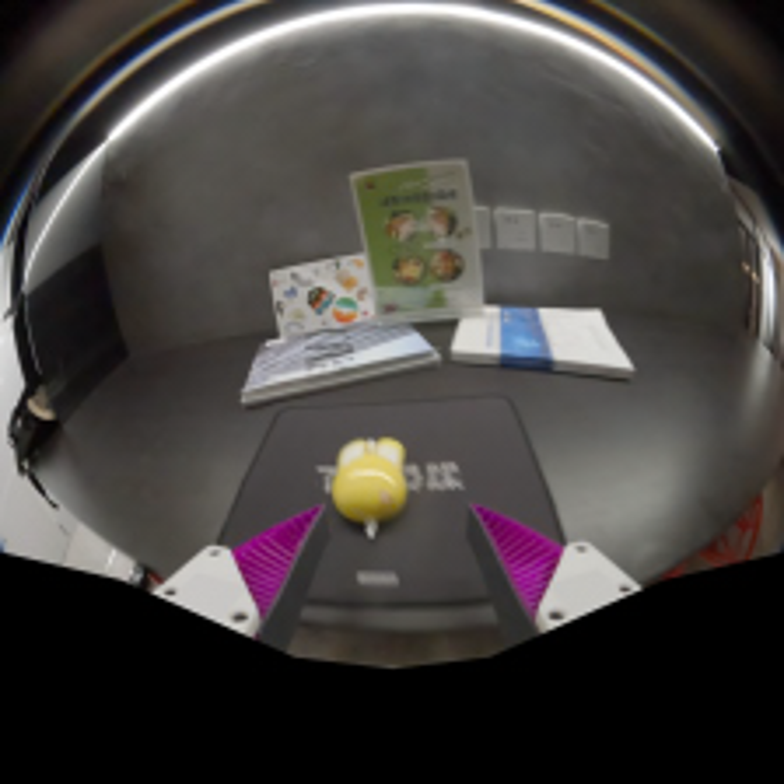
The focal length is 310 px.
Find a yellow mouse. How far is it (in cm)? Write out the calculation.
Location: (369, 484)
Edges: (334, 488), (404, 488)
Size in pixels = 404 - 334 = 70 px
True size ~ 5.5 cm
Distance from the camera = focal length * true size / size in pixels = 310 * 5.5 / 70 = 24.4 cm
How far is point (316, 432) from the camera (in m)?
0.35
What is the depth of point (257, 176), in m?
0.51
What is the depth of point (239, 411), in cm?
41.2
